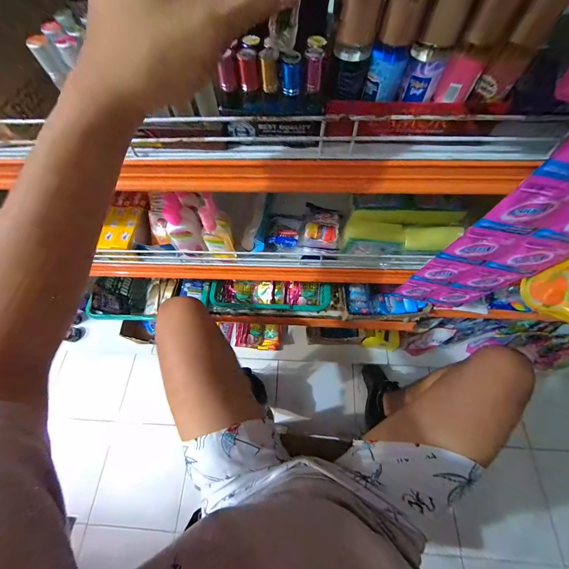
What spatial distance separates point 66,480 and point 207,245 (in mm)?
1027

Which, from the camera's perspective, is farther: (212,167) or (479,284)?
(479,284)

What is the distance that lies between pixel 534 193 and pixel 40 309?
498 mm

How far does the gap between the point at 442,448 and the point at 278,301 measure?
1.487ft

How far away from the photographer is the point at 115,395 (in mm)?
994

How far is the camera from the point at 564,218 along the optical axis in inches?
11.81

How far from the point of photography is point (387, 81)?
9.12 inches

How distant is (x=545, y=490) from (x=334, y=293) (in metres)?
0.916

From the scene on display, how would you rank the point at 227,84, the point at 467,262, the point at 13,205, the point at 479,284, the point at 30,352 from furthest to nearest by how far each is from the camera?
the point at 479,284 → the point at 467,262 → the point at 227,84 → the point at 30,352 → the point at 13,205

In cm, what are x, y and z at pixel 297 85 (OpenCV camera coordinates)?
(1.2, -18.3, 23.1)

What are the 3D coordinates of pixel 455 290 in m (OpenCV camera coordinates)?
(0.335, 0.011, 0.495)

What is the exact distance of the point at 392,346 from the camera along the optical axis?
34.36 inches

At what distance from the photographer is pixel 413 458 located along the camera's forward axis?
1.370 feet

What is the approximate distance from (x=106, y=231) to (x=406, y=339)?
2.920 ft

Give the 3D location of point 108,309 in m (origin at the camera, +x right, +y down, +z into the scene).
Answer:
(-0.484, 0.069, 0.694)

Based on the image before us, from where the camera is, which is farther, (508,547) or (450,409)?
(508,547)

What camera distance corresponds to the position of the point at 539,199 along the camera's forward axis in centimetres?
28.6

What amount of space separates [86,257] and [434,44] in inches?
13.49

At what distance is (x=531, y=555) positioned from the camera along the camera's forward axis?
31.41 inches

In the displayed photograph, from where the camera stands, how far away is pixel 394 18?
0.652ft

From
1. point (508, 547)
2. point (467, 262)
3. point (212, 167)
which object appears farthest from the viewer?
point (508, 547)

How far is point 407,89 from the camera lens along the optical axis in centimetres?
23.5

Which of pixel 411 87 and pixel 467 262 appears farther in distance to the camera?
pixel 467 262
